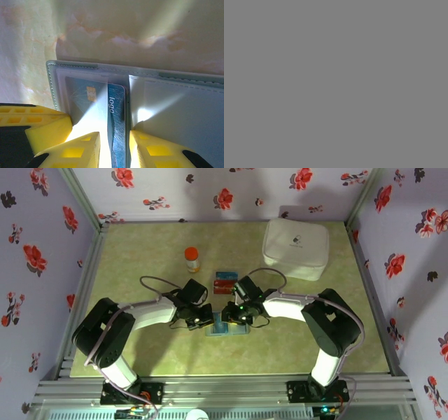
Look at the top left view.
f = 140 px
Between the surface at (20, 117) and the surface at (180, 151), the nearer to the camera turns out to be the surface at (180, 151).
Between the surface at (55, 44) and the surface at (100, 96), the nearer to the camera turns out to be the surface at (100, 96).
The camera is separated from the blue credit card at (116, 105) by 0.09 m.
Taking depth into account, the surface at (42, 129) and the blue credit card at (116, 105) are 0.05 m apart.
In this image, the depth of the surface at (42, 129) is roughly 0.09 m.
